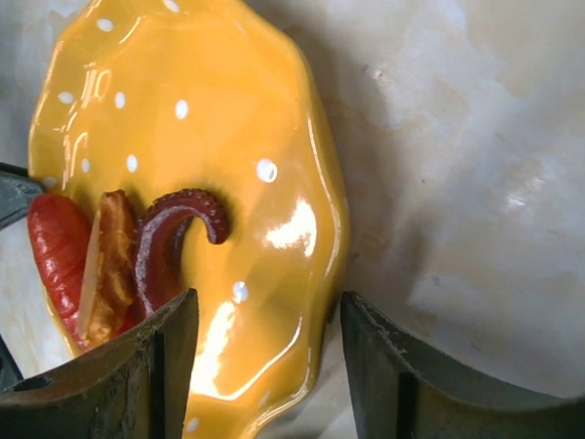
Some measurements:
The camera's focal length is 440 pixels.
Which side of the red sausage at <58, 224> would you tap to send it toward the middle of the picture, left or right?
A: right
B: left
B

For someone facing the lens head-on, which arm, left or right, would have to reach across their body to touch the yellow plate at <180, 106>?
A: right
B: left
B

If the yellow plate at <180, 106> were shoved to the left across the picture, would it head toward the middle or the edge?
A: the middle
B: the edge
B

